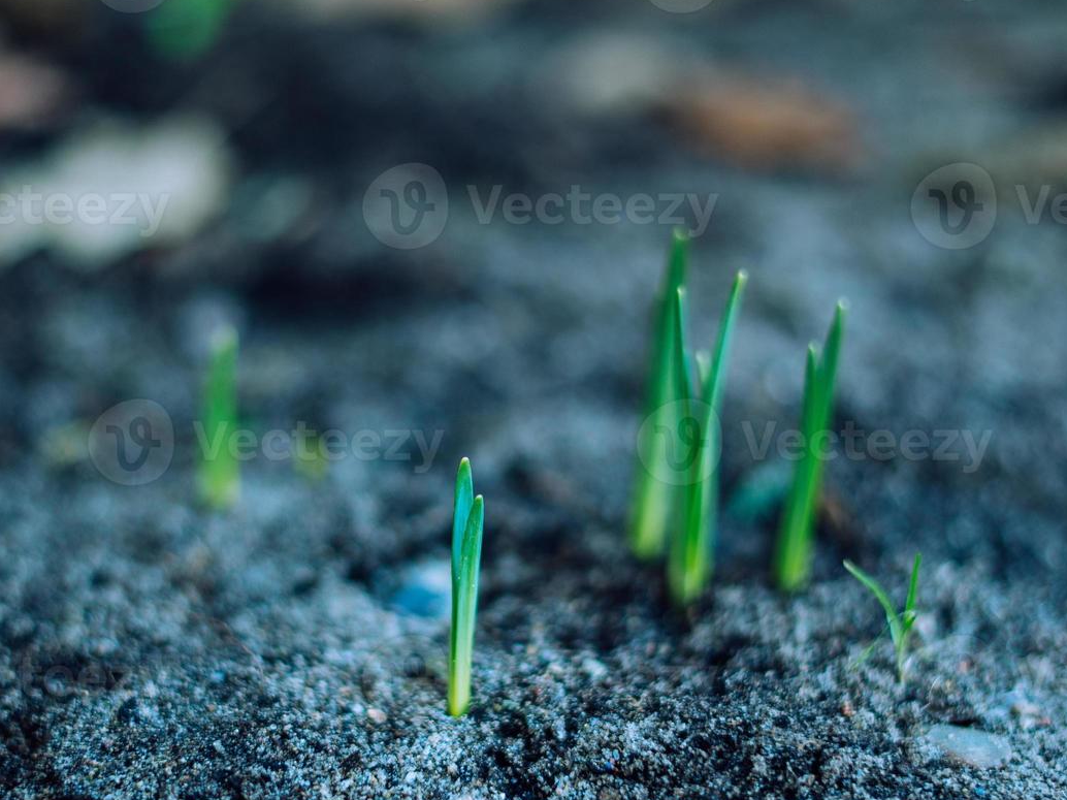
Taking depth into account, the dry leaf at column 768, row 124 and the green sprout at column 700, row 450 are 265 mm apart.
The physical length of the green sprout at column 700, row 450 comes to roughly 82 mm.
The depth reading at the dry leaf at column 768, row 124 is 588 mm.
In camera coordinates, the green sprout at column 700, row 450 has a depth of 363 mm.
